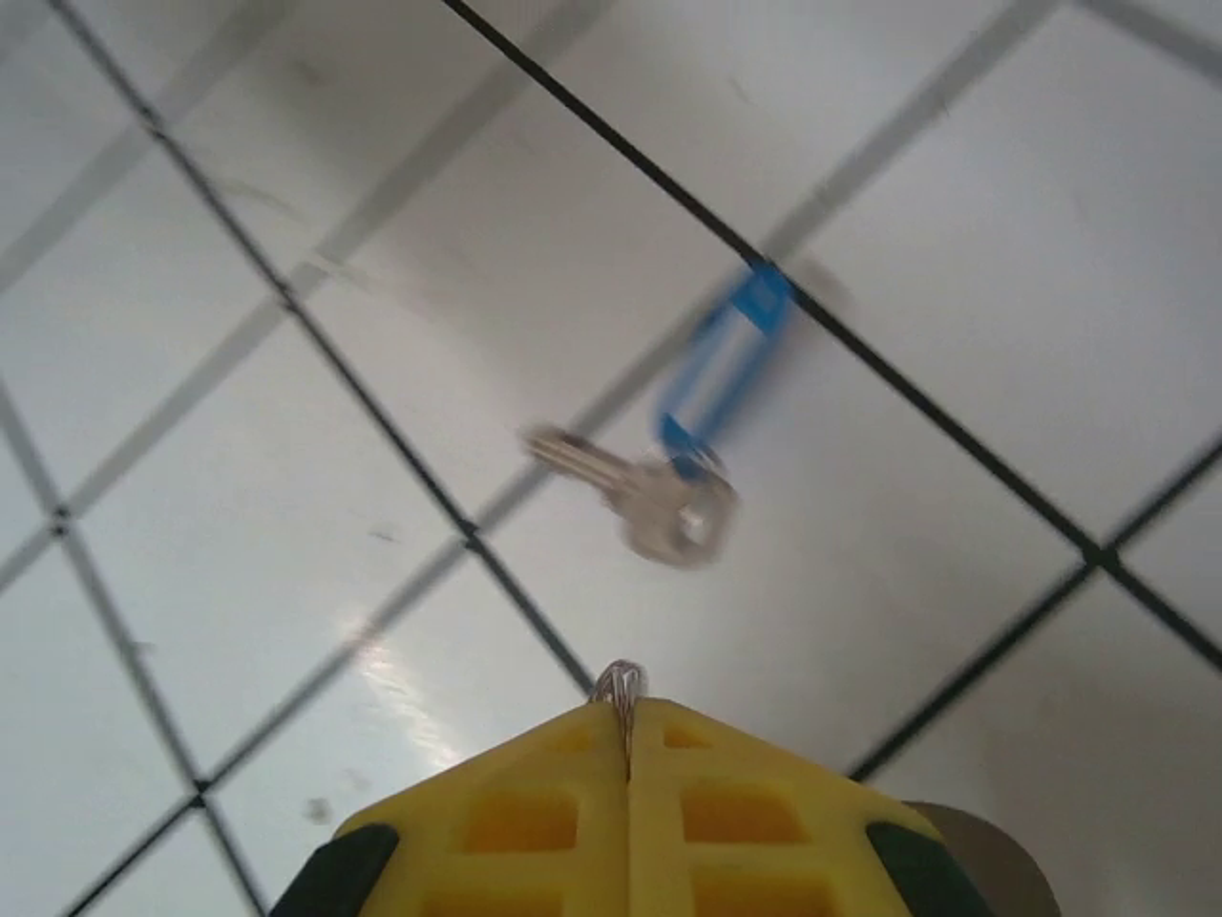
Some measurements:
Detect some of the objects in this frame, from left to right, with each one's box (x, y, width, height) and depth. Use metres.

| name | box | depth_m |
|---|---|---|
| silver key | [525, 426, 212, 141] | 0.179 |
| blue key tag | [657, 264, 137, 214] | 0.176 |

